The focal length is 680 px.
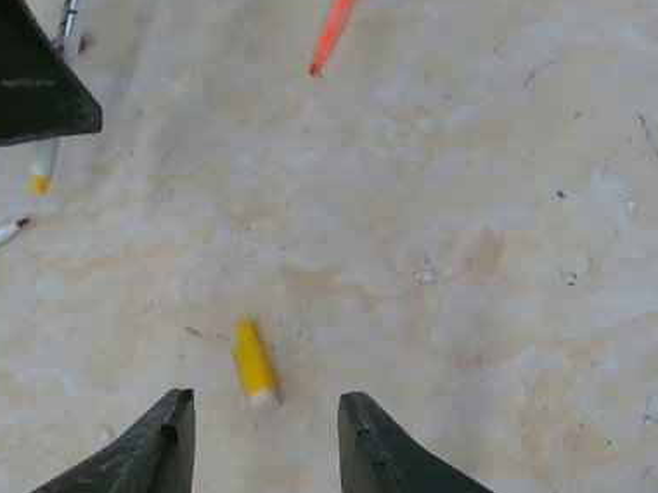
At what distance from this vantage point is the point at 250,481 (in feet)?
0.94

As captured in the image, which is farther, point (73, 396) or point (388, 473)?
point (73, 396)

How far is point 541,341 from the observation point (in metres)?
0.27

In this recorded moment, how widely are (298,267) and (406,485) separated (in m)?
0.22

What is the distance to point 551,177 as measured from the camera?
0.942 feet

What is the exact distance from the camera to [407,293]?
11.46 inches

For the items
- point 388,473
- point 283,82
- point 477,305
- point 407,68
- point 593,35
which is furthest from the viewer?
point 283,82

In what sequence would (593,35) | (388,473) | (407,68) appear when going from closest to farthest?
(388,473) < (593,35) < (407,68)

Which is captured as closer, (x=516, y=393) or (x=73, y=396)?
(x=516, y=393)

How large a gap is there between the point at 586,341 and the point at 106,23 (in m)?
0.32

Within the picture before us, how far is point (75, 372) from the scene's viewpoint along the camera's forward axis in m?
0.34

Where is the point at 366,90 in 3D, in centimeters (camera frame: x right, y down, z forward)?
(1.7, -7.3, 33.2)

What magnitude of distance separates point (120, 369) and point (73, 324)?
0.136 feet

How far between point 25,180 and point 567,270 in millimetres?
302

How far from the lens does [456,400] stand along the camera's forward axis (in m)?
0.27

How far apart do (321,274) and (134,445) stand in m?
0.20

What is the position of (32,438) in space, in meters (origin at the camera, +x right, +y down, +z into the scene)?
(-0.154, 0.099, 0.333)

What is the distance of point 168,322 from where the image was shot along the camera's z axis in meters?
0.33

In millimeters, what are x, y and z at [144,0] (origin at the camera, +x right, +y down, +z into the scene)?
(-109, -143, 407)

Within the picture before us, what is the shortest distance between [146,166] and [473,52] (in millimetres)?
174

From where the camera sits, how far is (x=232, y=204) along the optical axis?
0.34 metres

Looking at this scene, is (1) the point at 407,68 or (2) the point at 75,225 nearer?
(1) the point at 407,68

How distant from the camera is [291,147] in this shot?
336 mm
